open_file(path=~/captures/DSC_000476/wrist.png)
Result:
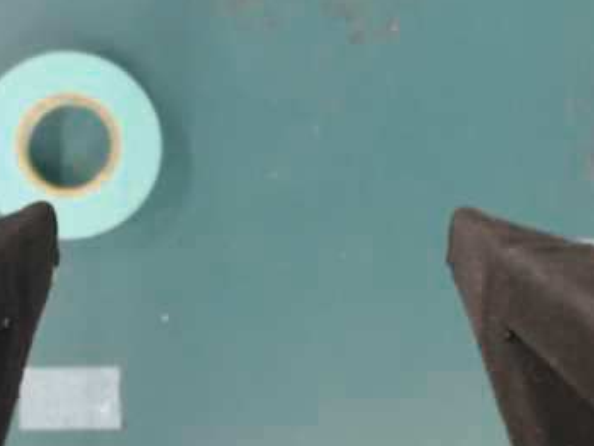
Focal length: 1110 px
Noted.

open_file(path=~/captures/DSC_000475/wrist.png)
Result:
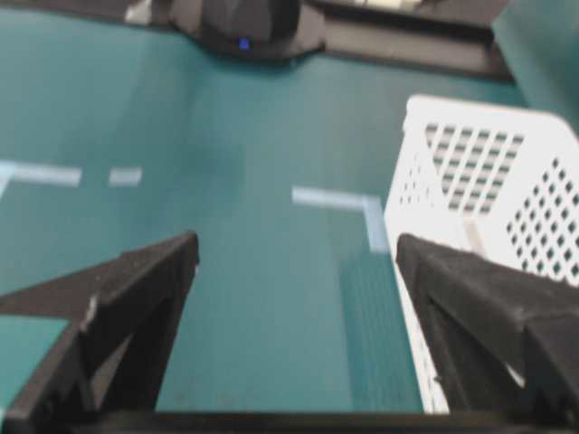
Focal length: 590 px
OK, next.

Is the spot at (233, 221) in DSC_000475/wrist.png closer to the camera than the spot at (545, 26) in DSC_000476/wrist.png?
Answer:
No.
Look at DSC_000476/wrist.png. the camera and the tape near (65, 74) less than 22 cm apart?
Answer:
No.
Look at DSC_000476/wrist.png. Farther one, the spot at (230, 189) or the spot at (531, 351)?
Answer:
The spot at (230, 189).
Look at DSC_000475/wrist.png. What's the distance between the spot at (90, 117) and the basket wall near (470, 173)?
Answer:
37.3 cm.
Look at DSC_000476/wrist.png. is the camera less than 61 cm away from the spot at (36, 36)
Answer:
Yes.
